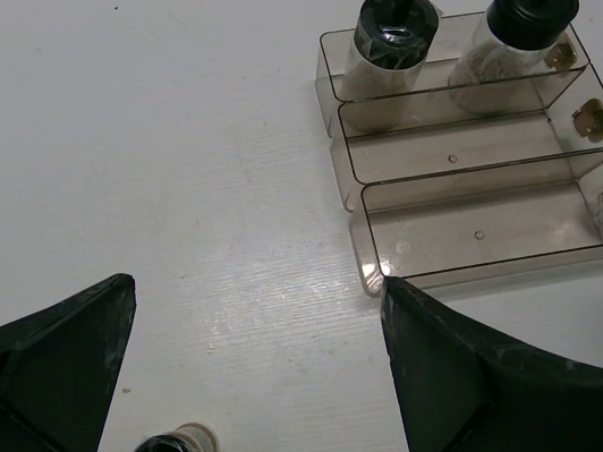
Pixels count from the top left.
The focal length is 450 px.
The spot at pixel 76,172 lies at roughly 41.1cm from the camera.
Between the spot at pixel 19,240 and the spot at pixel 196,52, the more distant from the lens is the spot at pixel 196,52.
From where the picture was taken, the spot at pixel 53,150 is about 41.8cm away.
The camera sees the spot at pixel 355,20 at a depth of 49.6cm.
The depth of the spot at pixel 299,36 is 48.4cm.
